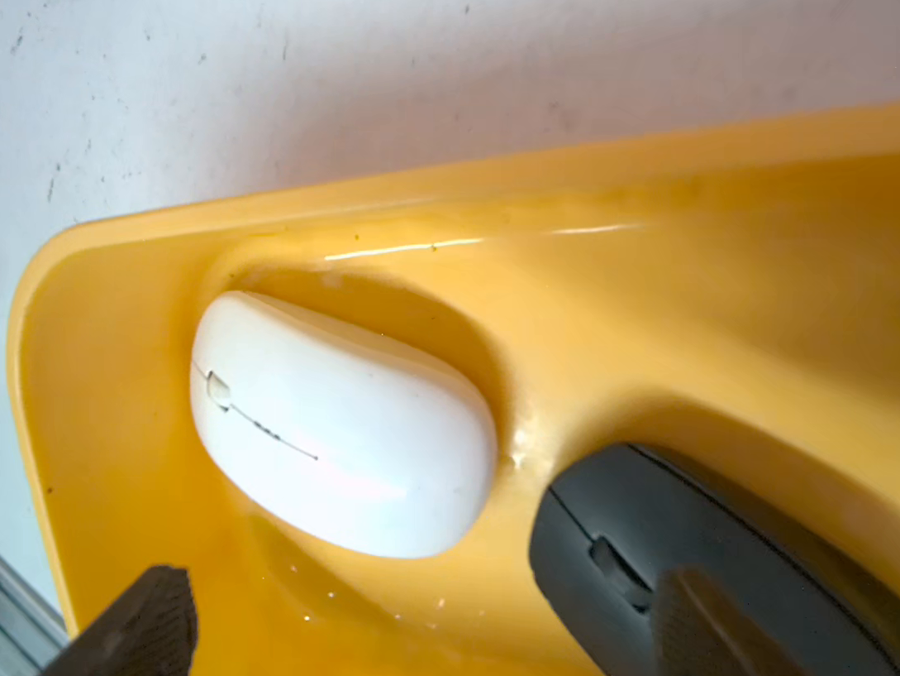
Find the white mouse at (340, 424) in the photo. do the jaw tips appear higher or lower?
Lower.
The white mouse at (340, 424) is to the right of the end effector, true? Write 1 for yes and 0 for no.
0
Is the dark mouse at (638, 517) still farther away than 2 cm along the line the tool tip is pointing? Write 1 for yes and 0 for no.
1
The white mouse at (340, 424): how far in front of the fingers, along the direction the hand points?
About 0.058 m.
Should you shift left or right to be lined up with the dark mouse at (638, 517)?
Right.
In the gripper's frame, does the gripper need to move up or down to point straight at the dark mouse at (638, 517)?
Down.
